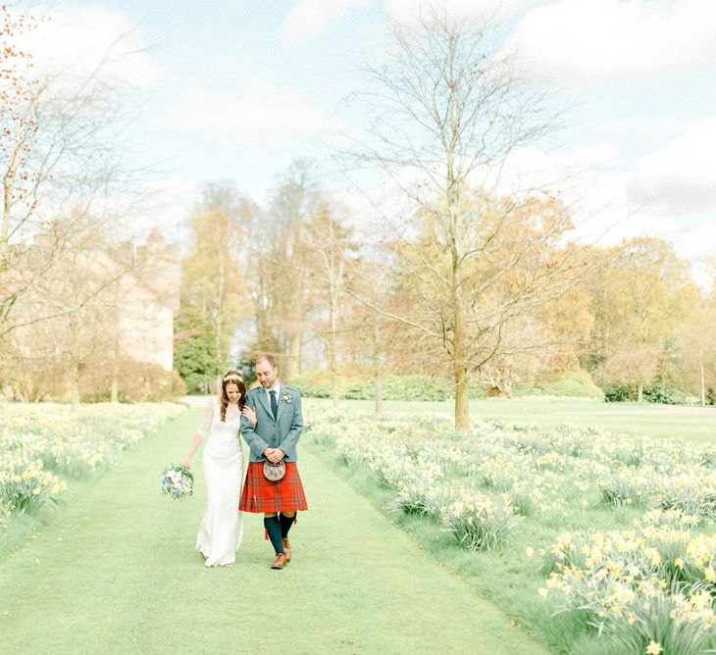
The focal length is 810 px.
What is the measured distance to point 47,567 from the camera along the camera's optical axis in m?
7.22

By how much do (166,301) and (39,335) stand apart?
463 centimetres

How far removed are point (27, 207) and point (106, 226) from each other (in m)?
2.68

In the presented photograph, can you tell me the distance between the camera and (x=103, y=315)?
27141 millimetres

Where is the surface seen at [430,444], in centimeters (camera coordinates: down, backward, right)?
(208, -1432, 128)

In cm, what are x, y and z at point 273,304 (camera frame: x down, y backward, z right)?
(-175, -6131, -643)

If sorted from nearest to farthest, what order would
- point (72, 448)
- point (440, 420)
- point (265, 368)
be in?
point (265, 368)
point (72, 448)
point (440, 420)

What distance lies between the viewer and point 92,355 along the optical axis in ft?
92.7

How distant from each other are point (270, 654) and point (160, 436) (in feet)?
59.1

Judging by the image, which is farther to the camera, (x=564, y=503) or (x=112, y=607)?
(x=564, y=503)

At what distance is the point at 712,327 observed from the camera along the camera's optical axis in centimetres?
4466

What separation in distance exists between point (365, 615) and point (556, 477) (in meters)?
5.76

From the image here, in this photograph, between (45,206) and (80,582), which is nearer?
(80,582)

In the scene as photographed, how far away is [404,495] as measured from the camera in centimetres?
923

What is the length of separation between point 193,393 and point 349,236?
3600 centimetres

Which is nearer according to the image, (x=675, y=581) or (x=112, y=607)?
(x=675, y=581)

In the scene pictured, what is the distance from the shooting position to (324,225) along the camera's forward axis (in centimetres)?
2391

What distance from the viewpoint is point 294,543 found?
838 cm

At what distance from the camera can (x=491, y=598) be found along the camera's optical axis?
6031 millimetres

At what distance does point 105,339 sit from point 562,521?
73.0 ft

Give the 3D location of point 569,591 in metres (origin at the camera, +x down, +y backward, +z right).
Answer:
(1.57, -4.82, 1.26)

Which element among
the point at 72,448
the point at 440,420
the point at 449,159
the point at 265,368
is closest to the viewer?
the point at 265,368

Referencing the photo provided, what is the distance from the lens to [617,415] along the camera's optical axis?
32812 mm
